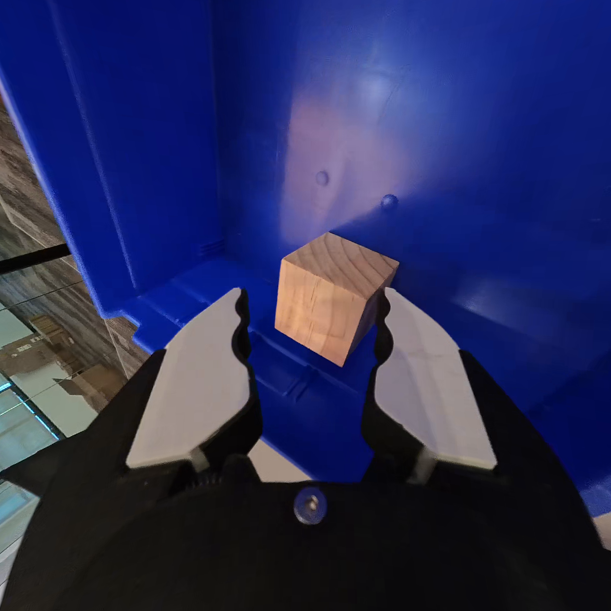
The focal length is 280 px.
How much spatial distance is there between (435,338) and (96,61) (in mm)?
189

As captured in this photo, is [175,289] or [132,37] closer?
[132,37]

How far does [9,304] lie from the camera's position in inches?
181.58

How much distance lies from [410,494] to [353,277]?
0.104 m

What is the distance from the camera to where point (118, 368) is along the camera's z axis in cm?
372.1

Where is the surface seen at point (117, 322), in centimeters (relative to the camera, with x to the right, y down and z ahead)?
(-183.0, 17.2, 276.6)

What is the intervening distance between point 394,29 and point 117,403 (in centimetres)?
17.2

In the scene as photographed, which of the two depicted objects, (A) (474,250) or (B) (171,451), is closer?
(B) (171,451)

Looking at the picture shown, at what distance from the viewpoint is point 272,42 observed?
0.485 ft

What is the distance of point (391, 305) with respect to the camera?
11.0 centimetres

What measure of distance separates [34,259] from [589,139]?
160.2cm

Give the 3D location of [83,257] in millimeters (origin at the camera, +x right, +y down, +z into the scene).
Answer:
(-130, -28, 167)

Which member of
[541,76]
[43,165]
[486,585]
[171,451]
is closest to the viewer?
[486,585]

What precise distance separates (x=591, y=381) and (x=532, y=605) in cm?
14.9

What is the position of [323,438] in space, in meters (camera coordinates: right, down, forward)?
(0.010, 0.073, 0.148)

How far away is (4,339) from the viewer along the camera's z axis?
4639 millimetres

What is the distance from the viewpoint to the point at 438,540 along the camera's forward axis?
0.141 feet

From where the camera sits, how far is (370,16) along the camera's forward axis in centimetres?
12.1

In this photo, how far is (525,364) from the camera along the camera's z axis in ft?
0.497

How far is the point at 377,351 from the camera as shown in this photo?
0.339ft

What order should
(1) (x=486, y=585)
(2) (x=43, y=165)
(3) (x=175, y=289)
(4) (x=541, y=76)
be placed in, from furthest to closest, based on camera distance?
1. (3) (x=175, y=289)
2. (2) (x=43, y=165)
3. (4) (x=541, y=76)
4. (1) (x=486, y=585)

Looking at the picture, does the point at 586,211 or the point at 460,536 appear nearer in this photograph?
the point at 460,536

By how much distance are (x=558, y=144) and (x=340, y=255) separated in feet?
0.328
